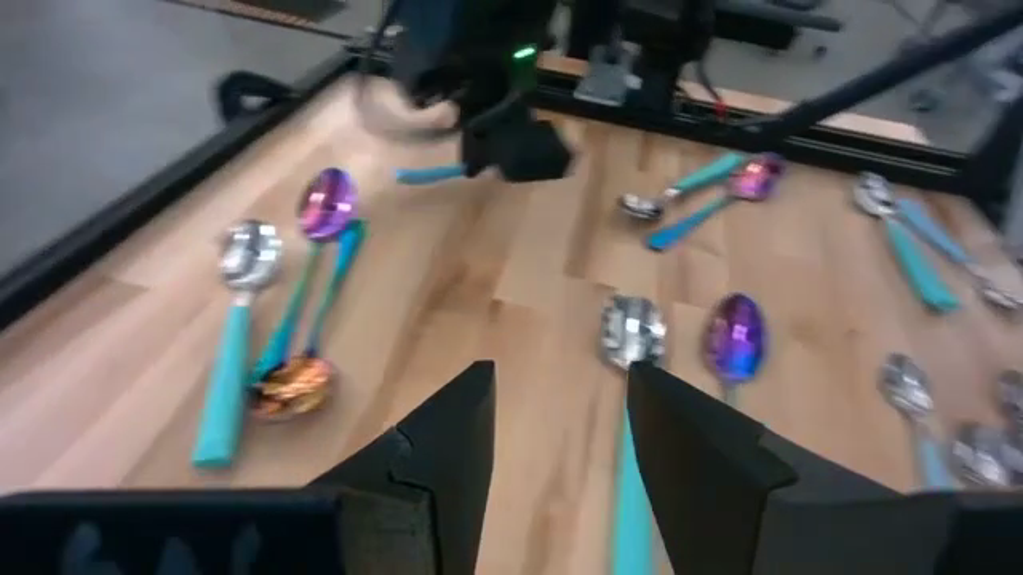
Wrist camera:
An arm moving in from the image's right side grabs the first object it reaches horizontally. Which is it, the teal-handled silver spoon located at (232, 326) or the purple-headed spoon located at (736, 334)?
the purple-headed spoon
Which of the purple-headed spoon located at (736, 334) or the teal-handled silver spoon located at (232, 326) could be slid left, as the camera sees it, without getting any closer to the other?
the teal-handled silver spoon
